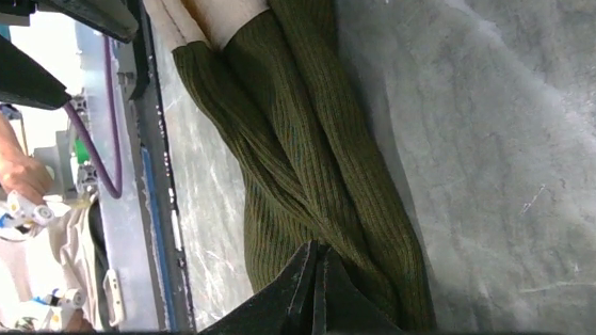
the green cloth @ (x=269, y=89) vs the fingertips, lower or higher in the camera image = higher
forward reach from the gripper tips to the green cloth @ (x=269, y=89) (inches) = 1.2
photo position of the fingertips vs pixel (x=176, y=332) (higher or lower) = higher
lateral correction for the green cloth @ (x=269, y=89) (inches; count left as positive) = 0.6
